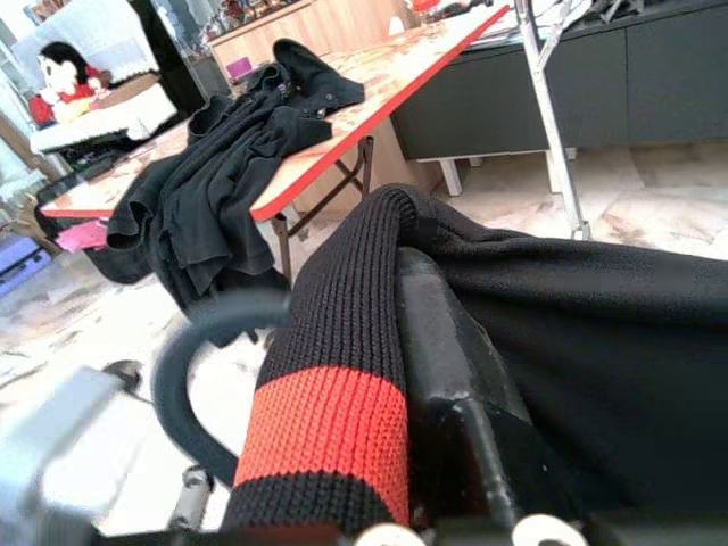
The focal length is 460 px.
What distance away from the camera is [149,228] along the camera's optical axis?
0.749 m

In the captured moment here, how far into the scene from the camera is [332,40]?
1.421 meters

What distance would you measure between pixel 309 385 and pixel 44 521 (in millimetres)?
100

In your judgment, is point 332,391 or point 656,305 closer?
point 332,391

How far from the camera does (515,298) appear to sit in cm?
9.6

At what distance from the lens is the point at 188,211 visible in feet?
2.206

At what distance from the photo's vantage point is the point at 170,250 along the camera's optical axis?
728 millimetres

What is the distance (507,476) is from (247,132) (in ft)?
2.526

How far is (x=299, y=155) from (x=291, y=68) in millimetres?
242

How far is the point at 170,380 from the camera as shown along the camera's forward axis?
0.342ft

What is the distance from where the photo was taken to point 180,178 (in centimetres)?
72.4

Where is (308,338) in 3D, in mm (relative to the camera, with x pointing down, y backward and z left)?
(10, -64, 8)

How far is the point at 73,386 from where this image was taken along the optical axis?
0.145 m

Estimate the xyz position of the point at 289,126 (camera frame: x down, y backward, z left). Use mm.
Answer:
(-223, -708, 114)

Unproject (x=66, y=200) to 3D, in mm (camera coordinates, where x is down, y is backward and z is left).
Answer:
(-152, -989, 648)

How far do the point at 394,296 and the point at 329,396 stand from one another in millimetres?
18

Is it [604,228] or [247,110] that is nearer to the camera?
[247,110]

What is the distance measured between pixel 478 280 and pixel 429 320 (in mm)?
34

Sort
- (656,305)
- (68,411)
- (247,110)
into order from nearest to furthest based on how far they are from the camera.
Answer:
(656,305)
(68,411)
(247,110)

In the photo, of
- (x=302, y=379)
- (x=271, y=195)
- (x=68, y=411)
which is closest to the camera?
(x=302, y=379)

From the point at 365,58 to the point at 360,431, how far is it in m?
1.162

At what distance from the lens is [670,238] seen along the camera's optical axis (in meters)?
1.231

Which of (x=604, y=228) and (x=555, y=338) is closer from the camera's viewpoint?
(x=555, y=338)
